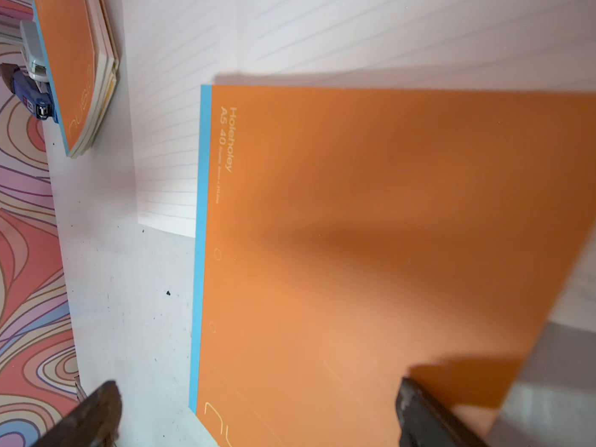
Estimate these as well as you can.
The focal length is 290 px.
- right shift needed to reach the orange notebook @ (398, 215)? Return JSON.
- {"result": true}
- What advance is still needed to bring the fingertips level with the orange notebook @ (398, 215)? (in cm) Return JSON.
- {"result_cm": 2.6}
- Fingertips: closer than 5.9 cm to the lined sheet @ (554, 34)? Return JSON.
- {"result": false}
